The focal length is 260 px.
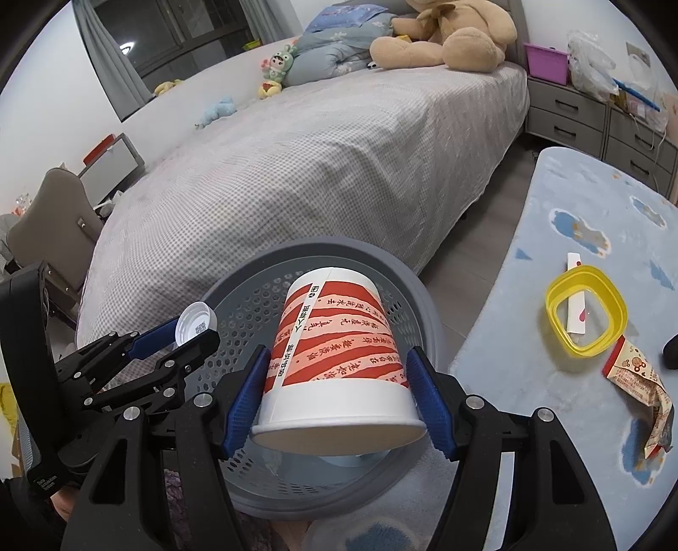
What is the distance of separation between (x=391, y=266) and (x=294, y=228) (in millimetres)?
184

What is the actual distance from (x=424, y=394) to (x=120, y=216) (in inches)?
33.95

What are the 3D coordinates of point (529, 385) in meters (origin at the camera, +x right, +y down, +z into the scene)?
(0.136, 0.072, 0.140)

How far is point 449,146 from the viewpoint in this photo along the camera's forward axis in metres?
0.509

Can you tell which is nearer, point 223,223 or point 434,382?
point 434,382

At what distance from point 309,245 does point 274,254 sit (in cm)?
4.3

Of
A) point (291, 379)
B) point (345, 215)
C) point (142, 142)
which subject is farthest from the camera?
point (142, 142)

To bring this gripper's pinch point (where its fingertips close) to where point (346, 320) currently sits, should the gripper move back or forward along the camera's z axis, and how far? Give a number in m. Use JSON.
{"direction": "back", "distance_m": 0.026}

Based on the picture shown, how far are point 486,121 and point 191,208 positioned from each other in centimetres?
80.1

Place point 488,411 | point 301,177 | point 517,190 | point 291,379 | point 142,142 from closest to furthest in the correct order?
point 488,411 → point 291,379 → point 301,177 → point 517,190 → point 142,142

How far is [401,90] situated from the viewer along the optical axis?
451 millimetres

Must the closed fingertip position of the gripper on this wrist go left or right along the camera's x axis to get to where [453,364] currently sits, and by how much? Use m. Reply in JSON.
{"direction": "right", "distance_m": 0.082}

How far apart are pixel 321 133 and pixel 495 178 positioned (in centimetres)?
93.9

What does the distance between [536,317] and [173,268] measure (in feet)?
1.266

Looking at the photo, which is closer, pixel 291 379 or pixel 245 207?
pixel 291 379

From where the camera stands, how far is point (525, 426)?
6.3 centimetres

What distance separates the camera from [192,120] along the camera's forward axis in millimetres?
1202

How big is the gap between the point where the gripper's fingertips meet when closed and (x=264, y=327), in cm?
23.2

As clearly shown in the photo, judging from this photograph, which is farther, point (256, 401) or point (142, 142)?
point (142, 142)

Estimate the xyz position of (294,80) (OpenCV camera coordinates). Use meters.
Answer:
(-0.269, -1.221, 1.192)

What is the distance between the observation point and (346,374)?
0.282ft

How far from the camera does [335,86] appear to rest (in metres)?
0.731

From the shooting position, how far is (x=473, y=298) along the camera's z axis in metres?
0.654

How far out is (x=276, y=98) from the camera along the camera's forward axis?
0.982 meters

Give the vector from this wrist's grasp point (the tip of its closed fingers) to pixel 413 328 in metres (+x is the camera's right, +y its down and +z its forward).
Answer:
(0.062, 0.001, 0.085)

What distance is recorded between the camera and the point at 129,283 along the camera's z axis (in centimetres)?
26.8

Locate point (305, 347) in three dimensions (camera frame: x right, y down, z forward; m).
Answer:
(-0.013, 0.024, 0.095)
